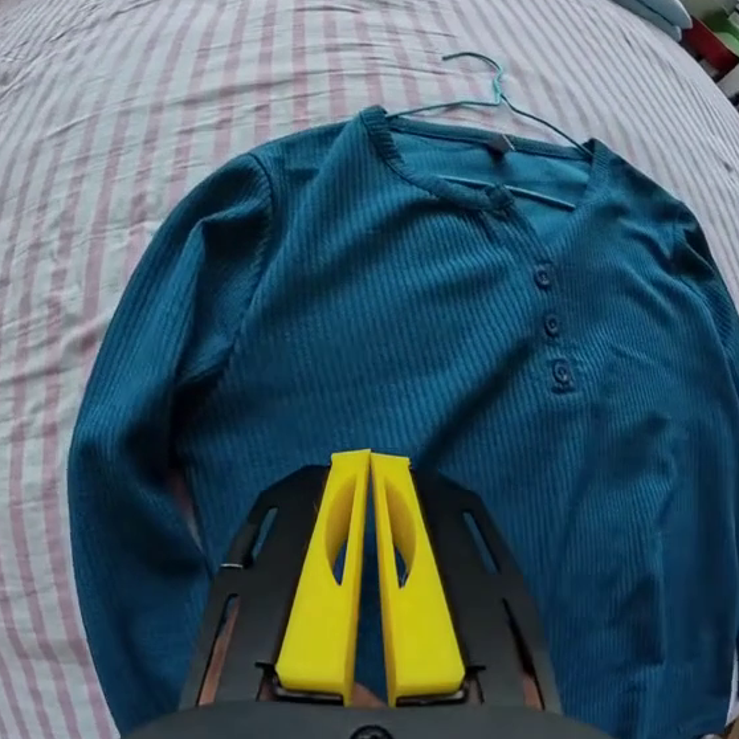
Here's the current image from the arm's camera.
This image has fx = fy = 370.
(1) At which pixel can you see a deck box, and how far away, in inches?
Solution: Can't see any deck box.
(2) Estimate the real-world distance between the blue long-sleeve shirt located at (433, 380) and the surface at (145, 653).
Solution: About 11.8 inches.
